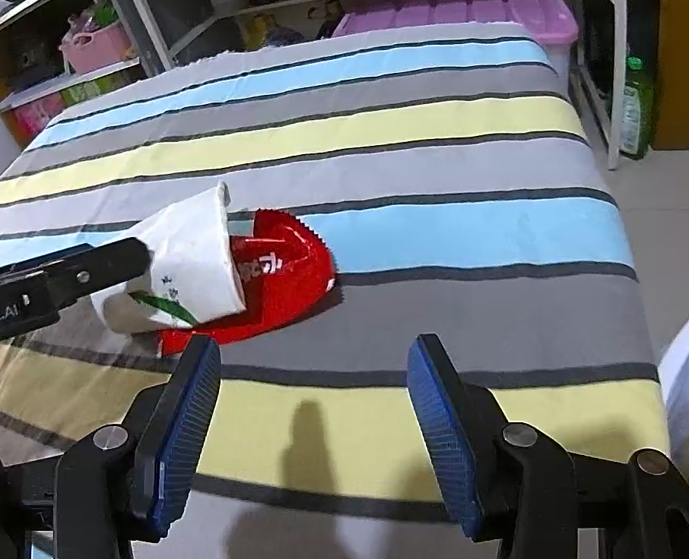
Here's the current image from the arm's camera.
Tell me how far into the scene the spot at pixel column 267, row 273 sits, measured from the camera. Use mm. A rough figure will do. 228 mm
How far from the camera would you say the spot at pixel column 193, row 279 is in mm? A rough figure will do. 200 mm
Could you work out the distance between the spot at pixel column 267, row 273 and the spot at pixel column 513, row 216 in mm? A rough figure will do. 124 mm
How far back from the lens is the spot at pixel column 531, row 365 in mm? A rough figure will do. 168 mm
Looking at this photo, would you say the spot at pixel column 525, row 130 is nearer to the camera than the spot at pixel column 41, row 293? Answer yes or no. No
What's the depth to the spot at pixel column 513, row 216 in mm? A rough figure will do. 218 mm
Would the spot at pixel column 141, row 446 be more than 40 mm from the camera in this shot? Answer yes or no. Yes
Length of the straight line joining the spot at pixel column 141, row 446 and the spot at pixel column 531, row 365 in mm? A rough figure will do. 141 mm
